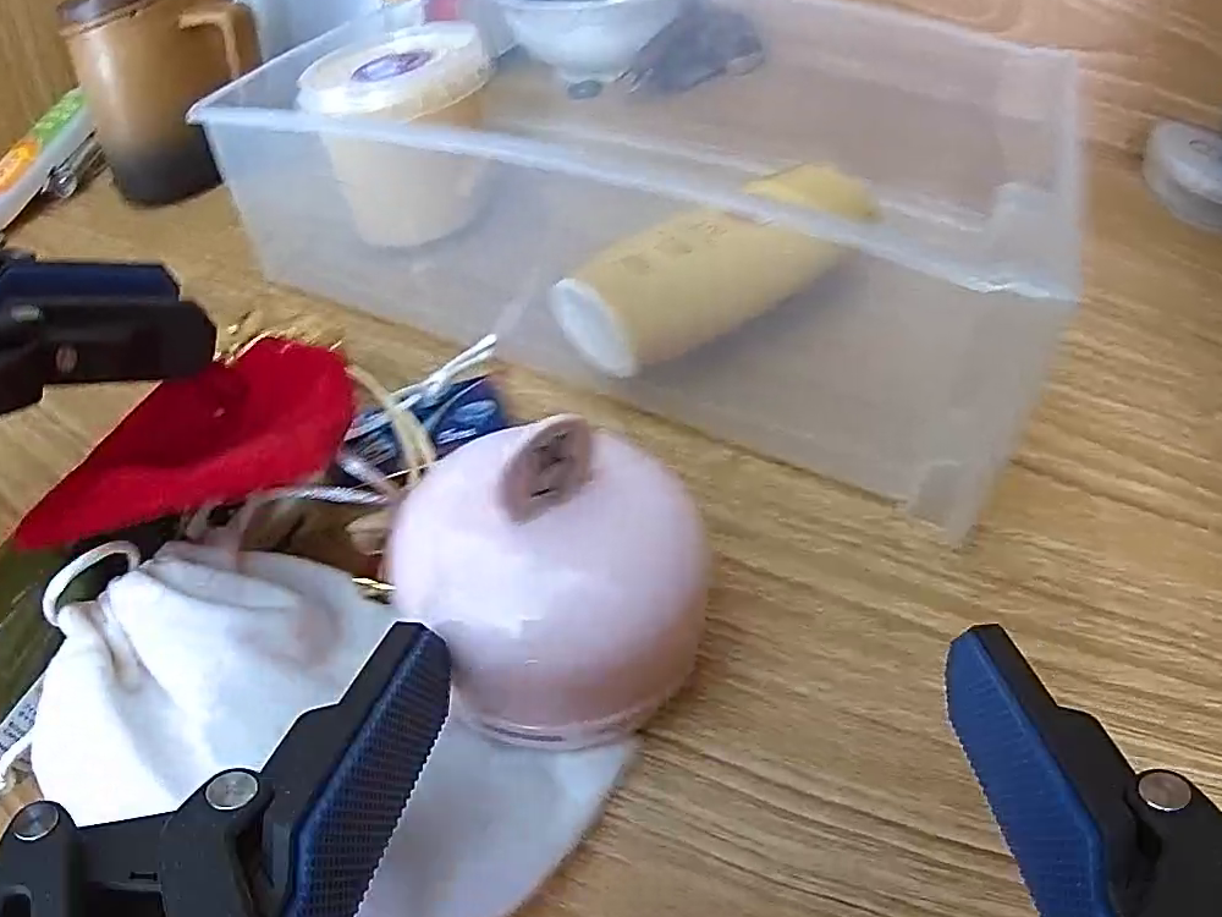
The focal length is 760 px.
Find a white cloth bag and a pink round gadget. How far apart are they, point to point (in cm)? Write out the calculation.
White cloth bag: at (218, 682), depth ≈ 10.4 cm
Pink round gadget: at (560, 585), depth ≈ 11.9 cm
Gap in the image plane ≈ 6.1 cm
Depth gap = 11.9 − 10.4 = 1.5 cm
Straight-line distance = √(gap in the image plane² + depth gap²) = √(6.1² + 1.5²) = 6.3 cm
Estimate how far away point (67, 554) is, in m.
0.11
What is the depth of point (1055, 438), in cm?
20.5
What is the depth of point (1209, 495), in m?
0.19
